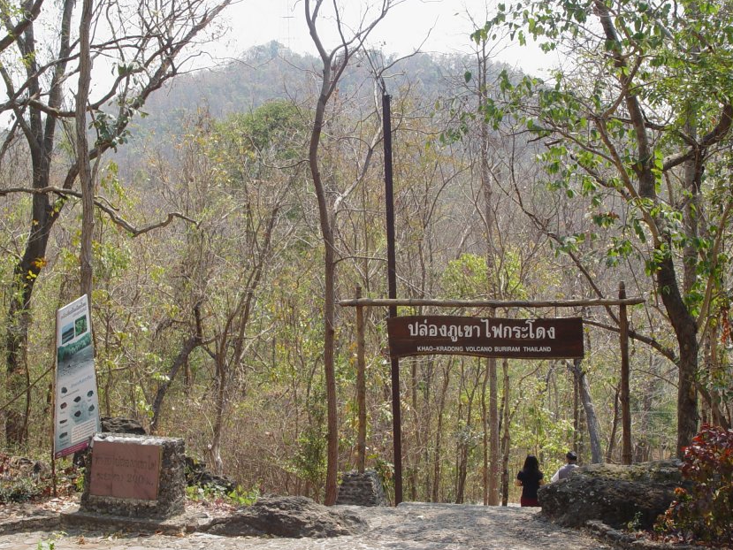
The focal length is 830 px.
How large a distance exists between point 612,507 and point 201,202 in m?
15.6

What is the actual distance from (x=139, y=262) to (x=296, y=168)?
4.51 m

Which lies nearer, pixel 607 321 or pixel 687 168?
pixel 687 168

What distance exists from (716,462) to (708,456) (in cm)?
8

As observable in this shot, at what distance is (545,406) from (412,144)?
10.1 meters

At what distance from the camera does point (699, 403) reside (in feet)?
50.6

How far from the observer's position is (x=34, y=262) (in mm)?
16649

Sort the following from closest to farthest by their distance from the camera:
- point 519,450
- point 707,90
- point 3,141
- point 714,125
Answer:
point 707,90
point 714,125
point 3,141
point 519,450

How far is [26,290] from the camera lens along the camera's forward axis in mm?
17055

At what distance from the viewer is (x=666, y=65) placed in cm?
931

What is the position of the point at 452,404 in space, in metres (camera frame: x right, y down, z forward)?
(2.60, 3.93, 25.20)

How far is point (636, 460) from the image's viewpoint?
28327mm

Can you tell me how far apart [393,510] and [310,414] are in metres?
10.9

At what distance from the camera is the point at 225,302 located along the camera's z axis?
20.9 metres

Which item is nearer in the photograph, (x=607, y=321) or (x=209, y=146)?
(x=209, y=146)

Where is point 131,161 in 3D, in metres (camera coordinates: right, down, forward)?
(-9.36, -4.52, 33.03)

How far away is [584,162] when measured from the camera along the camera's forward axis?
10071mm

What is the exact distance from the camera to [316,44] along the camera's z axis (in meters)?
12.4

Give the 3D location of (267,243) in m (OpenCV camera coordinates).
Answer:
(-2.46, -0.78, 20.59)

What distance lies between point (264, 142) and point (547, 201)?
9.17 m

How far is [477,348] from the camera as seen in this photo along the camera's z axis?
9305 mm

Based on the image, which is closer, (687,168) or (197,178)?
(687,168)

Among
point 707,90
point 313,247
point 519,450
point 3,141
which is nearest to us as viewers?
point 707,90
